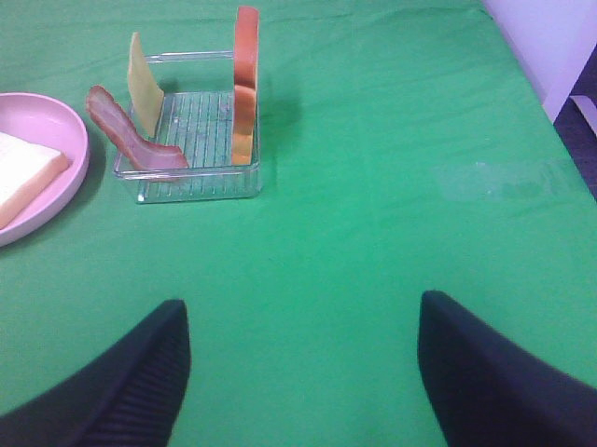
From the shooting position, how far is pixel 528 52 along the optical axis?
596 mm

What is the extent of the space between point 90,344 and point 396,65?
46.5cm

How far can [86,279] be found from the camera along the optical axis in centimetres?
40.3

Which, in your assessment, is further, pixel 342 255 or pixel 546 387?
pixel 342 255

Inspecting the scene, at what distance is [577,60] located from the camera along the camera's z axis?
0.527 metres

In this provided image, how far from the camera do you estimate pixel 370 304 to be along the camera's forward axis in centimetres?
38.5

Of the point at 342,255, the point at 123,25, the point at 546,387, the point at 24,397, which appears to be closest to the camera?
the point at 546,387

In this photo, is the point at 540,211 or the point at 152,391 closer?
the point at 152,391

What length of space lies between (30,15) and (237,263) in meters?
0.533

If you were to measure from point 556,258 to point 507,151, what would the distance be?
0.134 m

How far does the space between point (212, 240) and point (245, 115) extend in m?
0.120

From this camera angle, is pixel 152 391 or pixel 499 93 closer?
pixel 152 391

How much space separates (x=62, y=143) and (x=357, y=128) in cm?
31.7

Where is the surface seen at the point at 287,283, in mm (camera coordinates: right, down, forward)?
(-9, 66, 398)

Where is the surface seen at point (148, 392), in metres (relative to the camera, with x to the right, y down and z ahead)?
(-0.029, 0.036, 0.090)

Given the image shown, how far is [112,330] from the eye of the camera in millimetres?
373

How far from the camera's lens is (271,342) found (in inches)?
14.39

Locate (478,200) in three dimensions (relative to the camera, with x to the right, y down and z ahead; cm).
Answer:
(17.5, -0.6, 45.4)

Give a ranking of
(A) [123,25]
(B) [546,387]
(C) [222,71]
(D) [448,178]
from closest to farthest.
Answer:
(B) [546,387] → (D) [448,178] → (C) [222,71] → (A) [123,25]

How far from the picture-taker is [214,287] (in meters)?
0.396

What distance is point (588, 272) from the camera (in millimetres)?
403

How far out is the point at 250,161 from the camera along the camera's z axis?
466 mm

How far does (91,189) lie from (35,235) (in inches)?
2.60
